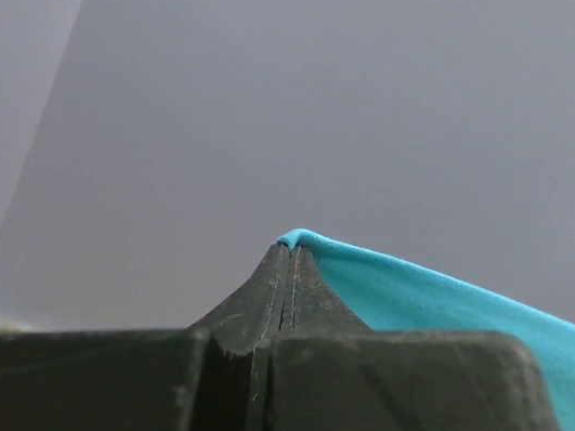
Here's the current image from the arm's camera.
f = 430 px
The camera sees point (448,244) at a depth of 0.711m.
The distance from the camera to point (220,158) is 0.637m.
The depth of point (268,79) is 0.594m.
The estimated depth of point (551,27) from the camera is 0.574m.
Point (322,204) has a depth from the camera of 0.673m.
